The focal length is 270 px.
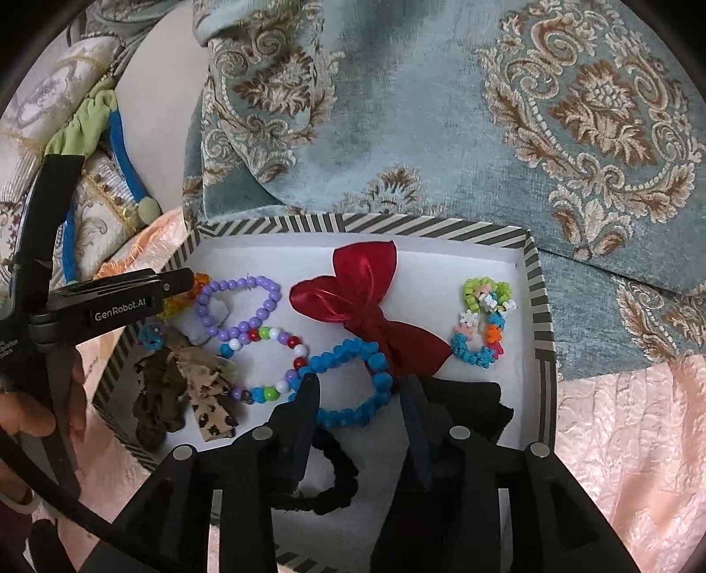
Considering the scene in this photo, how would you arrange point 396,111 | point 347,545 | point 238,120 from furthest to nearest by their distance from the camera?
1. point 238,120
2. point 396,111
3. point 347,545

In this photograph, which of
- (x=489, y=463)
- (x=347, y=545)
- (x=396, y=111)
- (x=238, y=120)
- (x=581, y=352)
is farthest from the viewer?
(x=238, y=120)

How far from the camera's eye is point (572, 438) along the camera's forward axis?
113 mm

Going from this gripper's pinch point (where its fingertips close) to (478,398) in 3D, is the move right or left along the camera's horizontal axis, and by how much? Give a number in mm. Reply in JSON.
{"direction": "right", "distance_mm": 60}

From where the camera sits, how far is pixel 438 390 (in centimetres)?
13.1

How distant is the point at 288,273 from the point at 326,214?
60mm

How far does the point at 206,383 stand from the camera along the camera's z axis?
0.471 feet

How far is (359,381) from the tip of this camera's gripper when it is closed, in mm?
33

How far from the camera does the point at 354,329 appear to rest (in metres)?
0.17

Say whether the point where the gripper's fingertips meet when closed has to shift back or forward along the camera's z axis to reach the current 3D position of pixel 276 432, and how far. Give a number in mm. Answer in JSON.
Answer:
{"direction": "back", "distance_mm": 50}

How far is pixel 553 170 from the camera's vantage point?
141mm

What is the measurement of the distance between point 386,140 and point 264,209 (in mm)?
148

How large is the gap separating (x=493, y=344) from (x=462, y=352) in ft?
0.07

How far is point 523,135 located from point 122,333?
1.257 ft

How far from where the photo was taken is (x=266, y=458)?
70 millimetres

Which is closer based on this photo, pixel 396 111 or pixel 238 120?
pixel 396 111

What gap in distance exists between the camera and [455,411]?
0.12 metres

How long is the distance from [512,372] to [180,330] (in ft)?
0.79

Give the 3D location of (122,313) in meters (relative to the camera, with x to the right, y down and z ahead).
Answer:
(-0.122, 0.000, 0.104)

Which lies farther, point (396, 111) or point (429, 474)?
point (396, 111)

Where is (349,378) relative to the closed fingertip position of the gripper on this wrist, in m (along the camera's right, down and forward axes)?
(-0.005, 0.004, 0.035)

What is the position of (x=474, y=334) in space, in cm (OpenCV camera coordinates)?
(7.6, 1.4, 16.2)

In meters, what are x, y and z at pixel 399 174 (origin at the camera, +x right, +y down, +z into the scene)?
(0.038, -0.119, 0.209)

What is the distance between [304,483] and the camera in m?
0.13

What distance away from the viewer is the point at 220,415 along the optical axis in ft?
0.48

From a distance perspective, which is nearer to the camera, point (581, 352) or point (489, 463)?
point (489, 463)

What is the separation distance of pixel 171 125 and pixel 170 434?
52.8cm
